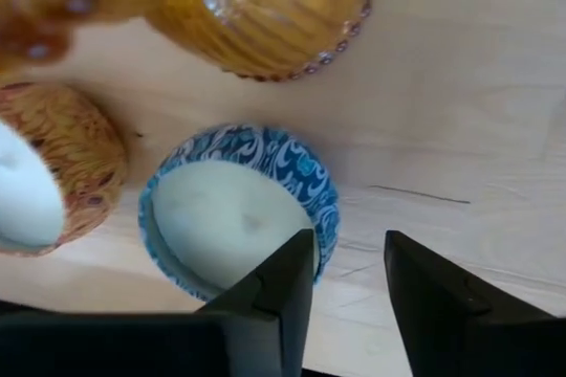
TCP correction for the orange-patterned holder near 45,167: 3.7 inches to the left, 1.0 inches up.
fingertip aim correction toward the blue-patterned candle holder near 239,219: 1.5 inches to the left, 0.3 inches up.
